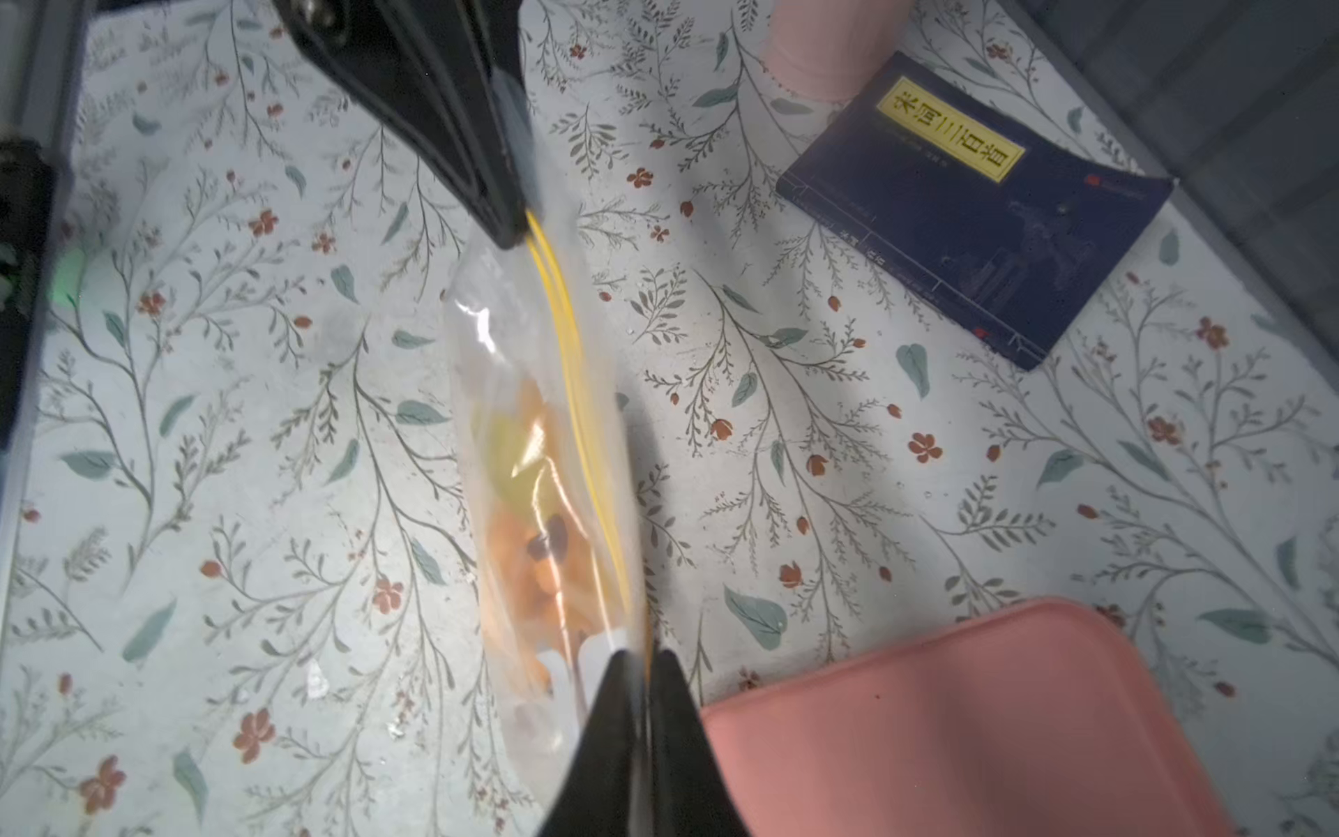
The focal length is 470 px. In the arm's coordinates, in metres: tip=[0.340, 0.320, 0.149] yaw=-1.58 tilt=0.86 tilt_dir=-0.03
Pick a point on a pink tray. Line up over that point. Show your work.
Pink tray: pixel (1001, 725)
Where the gripper would land: (641, 648)
Error right in the picture ≈ 0.158 m
Error up in the picture ≈ -0.027 m
Picture right, in the arm's axes = (cos(yaw), sin(yaw)) = (cos(-1.58), sin(-1.58)) = (-0.009, -1.000)
Picture up, in the arm's axes = (-sin(yaw), cos(yaw)) = (1.000, -0.009)
Move = error right × picture right + error up × picture up = 0.158 × (-0.009, -1.000) + (-0.027) × (1.000, -0.009) = (-0.028, -0.158) m
New position = tip + move = (0.340, 0.320) + (-0.028, -0.158) = (0.312, 0.162) m
Length of the move = √((-0.028)² + (-0.158)²) = 0.160 m
Lined up to begin with (within 0.02 m)? 0.160 ≥ 0.02, so no
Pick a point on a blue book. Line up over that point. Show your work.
Blue book: pixel (997, 222)
Where the gripper would land: (641, 648)
Error right in the picture ≈ 0.207 m
Error up in the picture ≈ 0.217 m
Picture right, in the arm's axes = (cos(yaw), sin(yaw)) = (cos(-1.58), sin(-1.58)) = (-0.009, -1.000)
Picture up, in the arm's axes = (-sin(yaw), cos(yaw)) = (1.000, -0.009)
Move = error right × picture right + error up × picture up = 0.207 × (-0.009, -1.000) + 0.217 × (1.000, -0.009) = (0.215, -0.209) m
New position = tip + move = (0.340, 0.320) + (0.215, -0.209) = (0.555, 0.111) m
Length of the move = √(0.215² + (-0.209)²) = 0.300 m
Lined up to begin with (within 0.02 m)? 0.300 ≥ 0.02, so no
